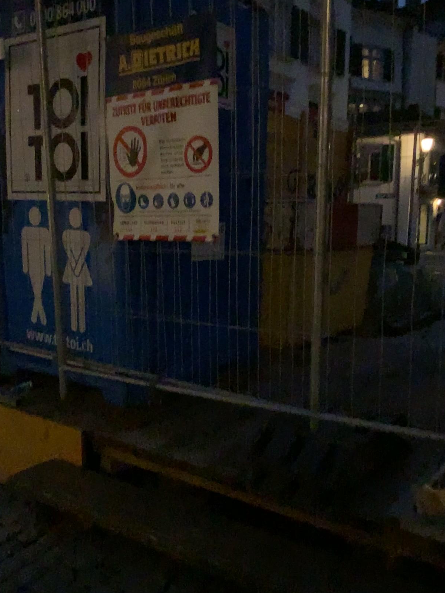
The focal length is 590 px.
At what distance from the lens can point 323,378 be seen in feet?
7.09

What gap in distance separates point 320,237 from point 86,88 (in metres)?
1.48

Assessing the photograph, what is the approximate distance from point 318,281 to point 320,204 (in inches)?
10.7

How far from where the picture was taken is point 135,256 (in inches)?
109

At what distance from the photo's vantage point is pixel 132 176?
2567mm

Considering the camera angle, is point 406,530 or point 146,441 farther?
point 146,441

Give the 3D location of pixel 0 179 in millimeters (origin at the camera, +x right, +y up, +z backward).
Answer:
(-1273, 669, -3411)

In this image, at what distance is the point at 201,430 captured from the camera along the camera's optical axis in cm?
275

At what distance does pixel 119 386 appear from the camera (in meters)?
2.97

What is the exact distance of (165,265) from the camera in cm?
273

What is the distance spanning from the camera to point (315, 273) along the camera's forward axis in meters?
2.09

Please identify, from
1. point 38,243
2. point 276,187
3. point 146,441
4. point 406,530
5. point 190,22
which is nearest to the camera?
point 406,530

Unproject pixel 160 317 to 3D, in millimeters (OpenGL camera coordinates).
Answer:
(-286, -98, -2717)

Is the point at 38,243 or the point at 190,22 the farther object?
the point at 38,243

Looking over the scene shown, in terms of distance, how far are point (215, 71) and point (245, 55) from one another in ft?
3.47

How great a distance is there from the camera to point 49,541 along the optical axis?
2627mm

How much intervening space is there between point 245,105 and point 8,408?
2149 mm

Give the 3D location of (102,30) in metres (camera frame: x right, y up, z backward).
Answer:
(-0.54, 1.20, -2.68)

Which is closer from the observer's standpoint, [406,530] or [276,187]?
[406,530]

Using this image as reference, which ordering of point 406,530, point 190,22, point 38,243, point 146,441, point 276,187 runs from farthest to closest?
1. point 38,243
2. point 146,441
3. point 190,22
4. point 276,187
5. point 406,530

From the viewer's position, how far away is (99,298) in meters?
2.92

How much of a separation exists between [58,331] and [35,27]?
5.10ft

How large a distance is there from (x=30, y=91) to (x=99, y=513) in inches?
83.9
